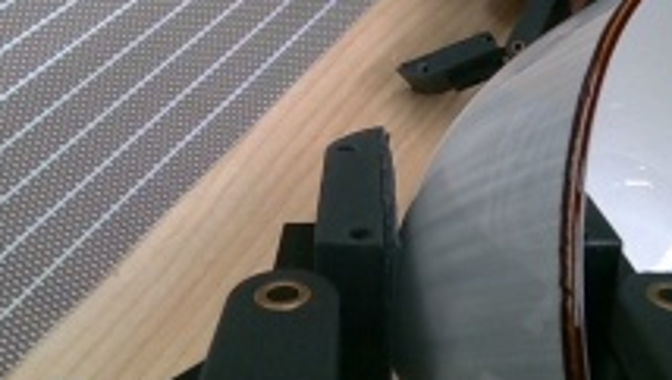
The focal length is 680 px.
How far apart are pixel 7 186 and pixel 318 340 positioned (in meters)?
0.18

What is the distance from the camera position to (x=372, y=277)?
82 millimetres

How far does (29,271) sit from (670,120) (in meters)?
0.18

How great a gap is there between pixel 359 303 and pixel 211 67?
0.615 ft

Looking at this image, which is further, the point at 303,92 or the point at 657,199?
the point at 303,92

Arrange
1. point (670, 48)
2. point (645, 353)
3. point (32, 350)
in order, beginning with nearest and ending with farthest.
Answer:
point (645, 353) < point (670, 48) < point (32, 350)

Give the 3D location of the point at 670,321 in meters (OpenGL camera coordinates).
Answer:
(0.033, -0.013, -0.067)

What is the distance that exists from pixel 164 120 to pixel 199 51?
3.2cm

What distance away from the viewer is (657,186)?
16.7cm

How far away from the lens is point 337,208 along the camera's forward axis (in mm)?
88

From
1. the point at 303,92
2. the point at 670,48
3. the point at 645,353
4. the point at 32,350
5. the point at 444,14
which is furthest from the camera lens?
the point at 444,14

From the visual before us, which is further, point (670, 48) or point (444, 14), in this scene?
point (444, 14)

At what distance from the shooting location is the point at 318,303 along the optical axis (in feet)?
0.24

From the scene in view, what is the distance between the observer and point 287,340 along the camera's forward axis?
0.220 feet

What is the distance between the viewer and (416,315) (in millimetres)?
88

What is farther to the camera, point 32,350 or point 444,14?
point 444,14

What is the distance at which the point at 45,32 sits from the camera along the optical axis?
23.6 centimetres

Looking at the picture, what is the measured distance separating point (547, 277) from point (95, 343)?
17.1 cm

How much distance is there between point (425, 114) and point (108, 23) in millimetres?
126

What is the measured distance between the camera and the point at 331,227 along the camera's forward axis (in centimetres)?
8.4

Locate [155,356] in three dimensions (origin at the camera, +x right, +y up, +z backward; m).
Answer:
(-0.054, -0.050, -0.213)

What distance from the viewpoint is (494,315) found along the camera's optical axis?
0.08m

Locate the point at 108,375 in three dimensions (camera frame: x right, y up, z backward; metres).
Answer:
(-0.066, -0.054, -0.207)
